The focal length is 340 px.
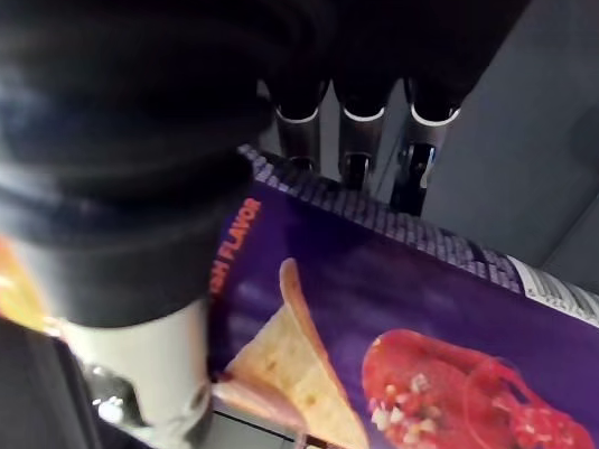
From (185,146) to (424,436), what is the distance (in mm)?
86

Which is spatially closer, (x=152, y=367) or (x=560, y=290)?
(x=152, y=367)

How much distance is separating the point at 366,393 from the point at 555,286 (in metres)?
0.08

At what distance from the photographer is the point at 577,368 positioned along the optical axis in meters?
0.09

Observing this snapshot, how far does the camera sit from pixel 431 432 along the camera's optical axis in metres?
0.08

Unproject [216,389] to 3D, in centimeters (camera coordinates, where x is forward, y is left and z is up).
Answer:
(8.4, 2.1, -4.2)

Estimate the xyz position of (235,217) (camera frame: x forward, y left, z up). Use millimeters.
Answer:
(91, 17, 2)

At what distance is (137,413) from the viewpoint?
69 millimetres

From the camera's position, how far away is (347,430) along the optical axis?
3.27 inches

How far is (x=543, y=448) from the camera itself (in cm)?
8.1

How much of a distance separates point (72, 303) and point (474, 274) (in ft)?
0.33

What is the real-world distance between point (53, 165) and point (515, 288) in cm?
11.6

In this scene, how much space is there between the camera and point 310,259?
0.09 m

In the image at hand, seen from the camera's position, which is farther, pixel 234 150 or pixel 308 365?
pixel 308 365

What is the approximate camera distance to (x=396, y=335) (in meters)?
0.09

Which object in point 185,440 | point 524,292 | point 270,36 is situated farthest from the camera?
point 524,292

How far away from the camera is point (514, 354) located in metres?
0.09

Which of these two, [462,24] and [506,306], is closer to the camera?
[462,24]

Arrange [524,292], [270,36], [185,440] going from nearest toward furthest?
1. [270,36]
2. [185,440]
3. [524,292]

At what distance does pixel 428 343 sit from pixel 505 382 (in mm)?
22

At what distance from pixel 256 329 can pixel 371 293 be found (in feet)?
0.10

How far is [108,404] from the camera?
67mm

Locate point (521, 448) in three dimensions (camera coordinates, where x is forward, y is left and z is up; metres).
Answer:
(0.081, -0.055, -0.056)
